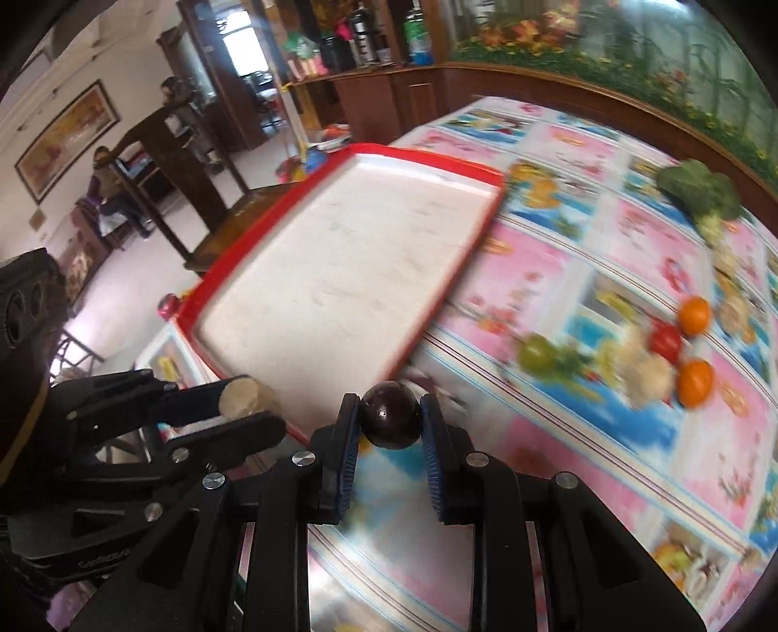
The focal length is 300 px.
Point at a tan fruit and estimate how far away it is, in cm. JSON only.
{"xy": [243, 396], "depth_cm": 12.7}
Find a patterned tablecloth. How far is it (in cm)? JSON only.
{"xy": [559, 272], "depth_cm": 21.1}
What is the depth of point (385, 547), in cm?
13.5
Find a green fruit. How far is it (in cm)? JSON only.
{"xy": [535, 353], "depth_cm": 18.1}
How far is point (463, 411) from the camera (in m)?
0.173
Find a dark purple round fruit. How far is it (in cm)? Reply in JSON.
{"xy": [390, 421], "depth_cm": 10.6}
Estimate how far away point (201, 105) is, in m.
2.351
